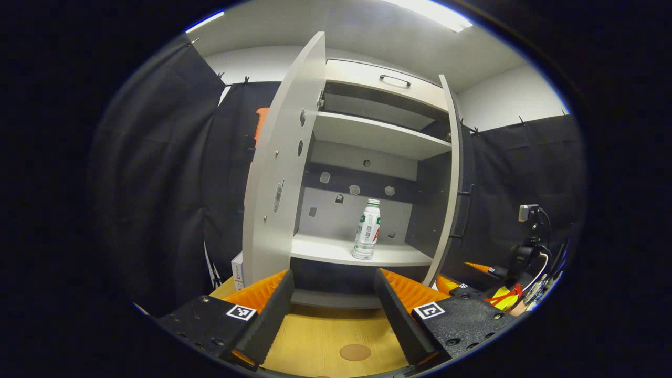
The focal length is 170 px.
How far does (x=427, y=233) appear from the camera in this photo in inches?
22.61

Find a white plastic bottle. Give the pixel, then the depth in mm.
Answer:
(367, 230), 473 mm

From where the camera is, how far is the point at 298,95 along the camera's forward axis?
0.810 feet

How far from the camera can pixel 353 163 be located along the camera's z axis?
754mm

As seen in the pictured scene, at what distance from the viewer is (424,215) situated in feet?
2.050

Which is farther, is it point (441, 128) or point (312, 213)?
point (312, 213)

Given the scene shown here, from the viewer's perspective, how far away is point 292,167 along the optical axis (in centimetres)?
32.4

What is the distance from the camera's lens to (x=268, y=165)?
20.1 cm

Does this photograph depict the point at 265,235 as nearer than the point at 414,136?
Yes

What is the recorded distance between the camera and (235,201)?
854 millimetres

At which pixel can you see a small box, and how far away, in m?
(237,270), 0.419 m

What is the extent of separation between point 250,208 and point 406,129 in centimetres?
52.1

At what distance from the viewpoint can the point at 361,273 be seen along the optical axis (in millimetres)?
658

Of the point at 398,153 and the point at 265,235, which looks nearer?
the point at 265,235

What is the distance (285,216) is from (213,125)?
96.0 centimetres

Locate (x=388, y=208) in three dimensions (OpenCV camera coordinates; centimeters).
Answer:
(24.9, 9.1, 75.4)

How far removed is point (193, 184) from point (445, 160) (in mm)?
1213

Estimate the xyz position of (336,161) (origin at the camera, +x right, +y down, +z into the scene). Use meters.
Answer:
(0.005, -0.152, 0.751)

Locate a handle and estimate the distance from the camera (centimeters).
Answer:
[395, 79], 47.6 centimeters

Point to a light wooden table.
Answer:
(319, 341)

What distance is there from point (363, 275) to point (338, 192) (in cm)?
44.4
